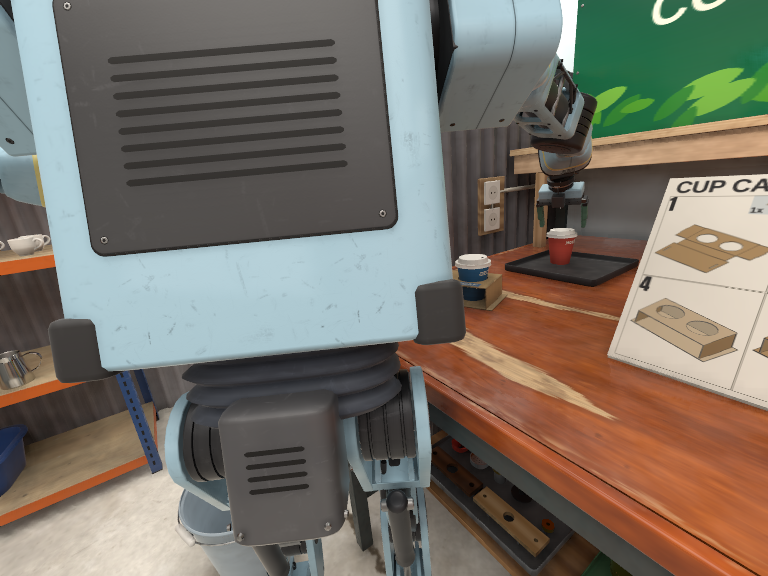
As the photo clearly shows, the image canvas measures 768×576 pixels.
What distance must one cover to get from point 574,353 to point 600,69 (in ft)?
4.38

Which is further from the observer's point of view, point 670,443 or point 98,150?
point 670,443

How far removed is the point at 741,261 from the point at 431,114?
487mm

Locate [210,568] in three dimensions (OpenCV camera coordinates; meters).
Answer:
(-0.532, 0.859, 1.047)

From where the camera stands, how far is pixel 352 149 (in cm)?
27.0

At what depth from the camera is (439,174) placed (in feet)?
0.94

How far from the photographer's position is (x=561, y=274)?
91.2 centimetres

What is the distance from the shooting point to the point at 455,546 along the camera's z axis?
1044 millimetres

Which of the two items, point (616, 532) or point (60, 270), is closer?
point (60, 270)

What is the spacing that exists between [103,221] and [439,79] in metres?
0.35

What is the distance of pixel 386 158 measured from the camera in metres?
0.27

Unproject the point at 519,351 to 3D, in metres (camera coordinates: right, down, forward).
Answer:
(0.235, 0.110, 0.593)

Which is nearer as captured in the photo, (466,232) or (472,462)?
(472,462)

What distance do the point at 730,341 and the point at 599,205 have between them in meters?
1.12

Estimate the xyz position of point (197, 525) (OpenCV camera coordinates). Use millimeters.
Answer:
(-552, 703, 1011)

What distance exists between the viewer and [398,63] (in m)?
0.27

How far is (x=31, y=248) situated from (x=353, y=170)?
1449 mm

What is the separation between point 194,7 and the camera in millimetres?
258

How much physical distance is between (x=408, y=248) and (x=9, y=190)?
70.0cm

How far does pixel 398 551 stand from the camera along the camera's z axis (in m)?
0.52

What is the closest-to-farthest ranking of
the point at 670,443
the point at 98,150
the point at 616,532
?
the point at 98,150 < the point at 616,532 < the point at 670,443

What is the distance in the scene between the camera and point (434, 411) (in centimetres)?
54.1

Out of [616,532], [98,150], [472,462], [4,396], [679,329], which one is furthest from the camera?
[4,396]
